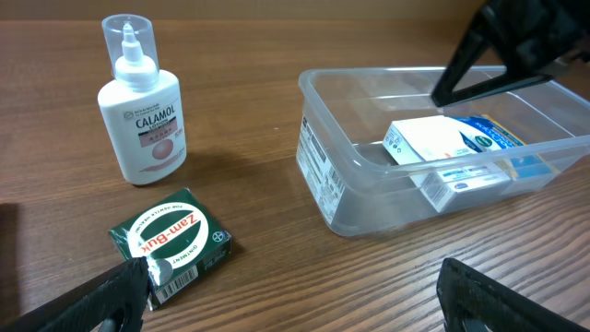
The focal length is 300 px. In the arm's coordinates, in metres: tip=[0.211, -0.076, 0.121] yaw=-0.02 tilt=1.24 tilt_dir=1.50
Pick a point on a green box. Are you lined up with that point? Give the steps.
Green box: at (175, 234)
Spot straight below the gripper: below the picture
Offset right in the picture ≈ -0.070 m
Offset up in the picture ≈ 0.074 m
Picture right, in the arm's axes = (cos(yaw), sin(yaw)) = (cos(-0.02), sin(-0.02)) = (1.000, -0.020)
Picture up, in the arm's axes = (-sin(yaw), cos(yaw)) = (0.020, 1.000)
Move = offset right × picture right + offset up × picture up = -0.070 × (1.000, -0.020) + 0.074 × (0.020, 1.000) = (-0.069, 0.075) m
New position = tip + move = (0.211, -0.076) + (-0.069, 0.075) = (0.142, -0.001) m
Distance to move = √((-0.069)² + 0.075²) = 0.102 m
Lined up (within 0.02 m)? 0.102 ≥ 0.02, so no
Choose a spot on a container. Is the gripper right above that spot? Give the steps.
Container: at (370, 198)
Spot straight below the gripper: below the picture
Offset right in the picture ≈ 0.069 m
Offset up in the picture ≈ 0.098 m
Picture right, in the arm's axes = (cos(yaw), sin(yaw)) = (cos(-0.02), sin(-0.02)) = (1.000, -0.020)
Picture up, in the arm's axes = (-sin(yaw), cos(yaw)) = (0.020, 1.000)
Move = offset right × picture right + offset up × picture up = 0.069 × (1.000, -0.020) + 0.098 × (0.020, 1.000) = (0.071, 0.097) m
New position = tip + move = (0.211, -0.076) + (0.071, 0.097) = (0.282, 0.021) m
Distance to move = √(0.071² + 0.097²) = 0.120 m
Lined up (within 0.02 m)? 0.120 ≥ 0.02, so no
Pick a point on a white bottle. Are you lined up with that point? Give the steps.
White bottle: at (140, 105)
Spot straight below the gripper: below the picture
Offset right in the picture ≈ -0.107 m
Offset up in the picture ≈ 0.142 m
Picture right, in the arm's axes = (cos(yaw), sin(yaw)) = (cos(-0.02), sin(-0.02)) = (1.000, -0.020)
Picture up, in the arm's axes = (-sin(yaw), cos(yaw)) = (0.020, 1.000)
Move = offset right × picture right + offset up × picture up = -0.107 × (1.000, -0.020) + 0.142 × (0.020, 1.000) = (-0.104, 0.144) m
New position = tip + move = (0.211, -0.076) + (-0.104, 0.144) = (0.107, 0.068) m
Distance to move = √((-0.104)² + 0.144²) = 0.178 m
Lined up (within 0.02 m)? 0.178 ≥ 0.02, so no
